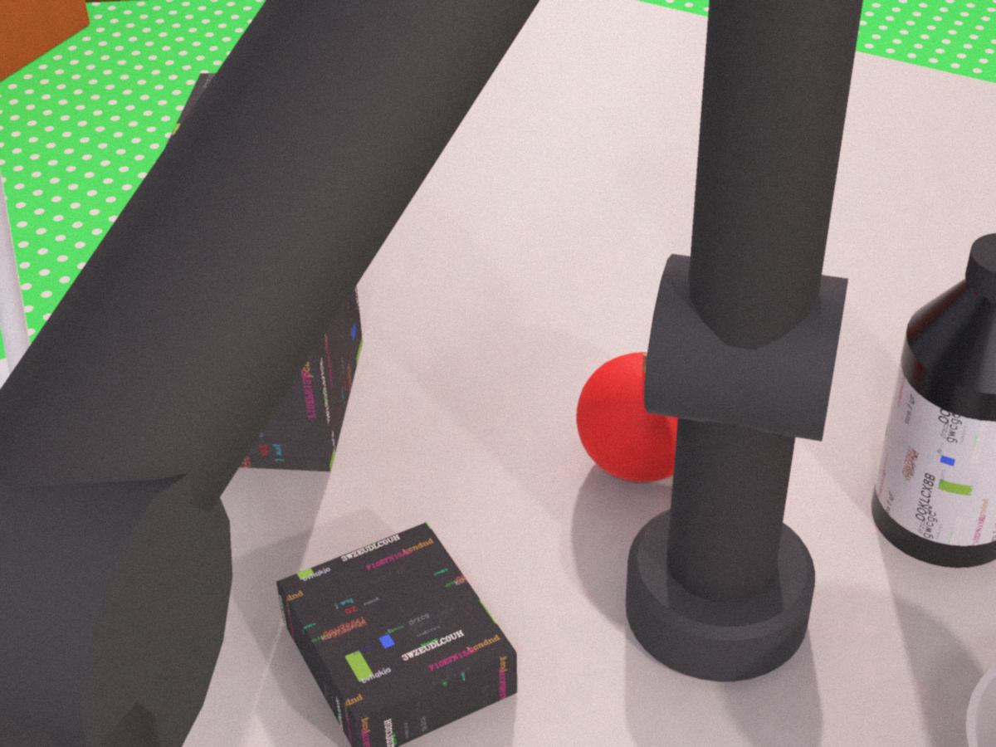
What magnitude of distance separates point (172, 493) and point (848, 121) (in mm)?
774

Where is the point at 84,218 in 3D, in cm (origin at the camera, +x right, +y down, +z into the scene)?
(-64.2, -24.0, 230.5)

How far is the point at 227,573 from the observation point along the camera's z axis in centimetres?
30.2

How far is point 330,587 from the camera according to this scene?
2.084 feet

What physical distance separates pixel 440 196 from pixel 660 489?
0.912ft

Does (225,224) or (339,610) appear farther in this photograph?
(339,610)

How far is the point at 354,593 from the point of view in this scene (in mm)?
632

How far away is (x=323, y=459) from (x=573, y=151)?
0.316 meters

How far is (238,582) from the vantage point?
676 mm

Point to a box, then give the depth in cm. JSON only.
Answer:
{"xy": [397, 639], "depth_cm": 61.3}

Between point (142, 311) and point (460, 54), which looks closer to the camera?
point (142, 311)

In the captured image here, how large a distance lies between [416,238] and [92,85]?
6.271 feet

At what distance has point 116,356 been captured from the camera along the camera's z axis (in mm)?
270

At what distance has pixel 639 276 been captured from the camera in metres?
0.843

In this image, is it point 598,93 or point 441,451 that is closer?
point 441,451

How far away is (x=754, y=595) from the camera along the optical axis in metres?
0.617

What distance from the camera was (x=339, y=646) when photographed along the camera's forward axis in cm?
61.1

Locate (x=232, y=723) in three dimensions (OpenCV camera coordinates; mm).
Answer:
(-110, 145, 617)
